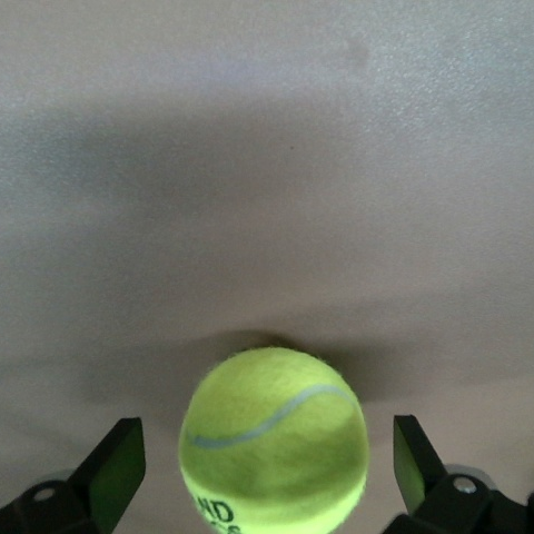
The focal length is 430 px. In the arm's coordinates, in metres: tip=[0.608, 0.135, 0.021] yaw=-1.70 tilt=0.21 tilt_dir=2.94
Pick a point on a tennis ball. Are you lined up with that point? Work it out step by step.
Tennis ball: pixel (273, 436)
Spot straight below the gripper: (269, 425)
Offset right in the image ≈ 0.004 m
Offset up in the image ≈ 0.018 m (as if seen from straight overhead; perspective puts the point's pixel below the landing spot)
Image right, in the arm's axes = (cos(yaw), sin(yaw)) = (cos(-1.70), sin(-1.70)) = (-0.129, -0.992)
Image up, in the arm's axes = (-sin(yaw), cos(yaw)) = (0.992, -0.129)
Move = offset right * image right + offset up * image up = 0.004 * (-0.129, -0.992) + 0.018 * (0.992, -0.129) = (0.017, -0.006) m
New position = tip + move = (0.608, 0.135) + (0.017, -0.006) = (0.625, 0.129) m
Length of the move = sqrt(0.017^2 + (-0.006)^2) = 0.018 m
Lined up (within 0.02 m)? 0.018 < 0.02, so yes
